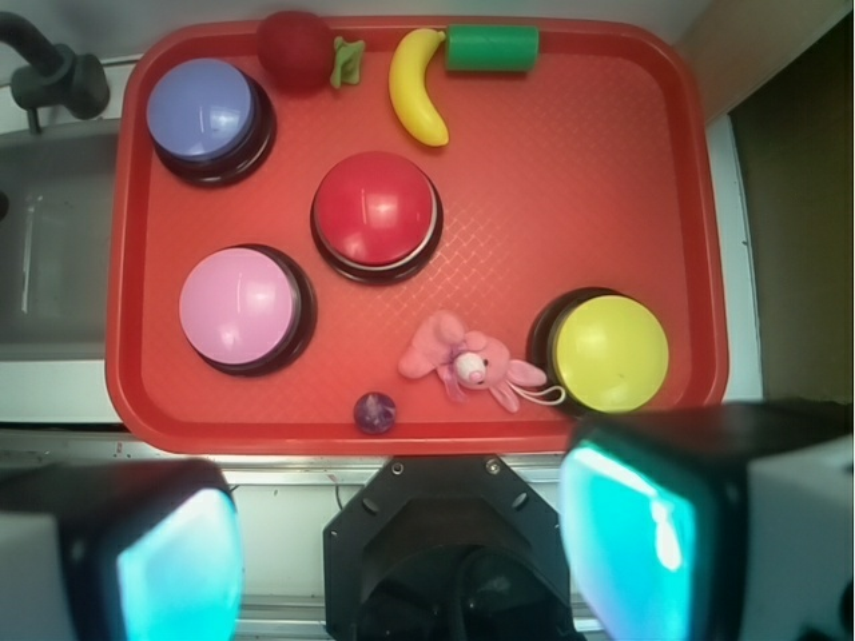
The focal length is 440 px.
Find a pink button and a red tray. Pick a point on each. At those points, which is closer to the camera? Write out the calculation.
Pink button: pixel (238, 294), depth ≈ 25.8 cm
Red tray: pixel (571, 172), depth ≈ 30.4 cm
Comparison: 25.8 < 30.4
Answer: pink button
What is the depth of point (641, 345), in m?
0.259
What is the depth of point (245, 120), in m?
0.279
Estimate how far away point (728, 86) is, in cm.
27.9
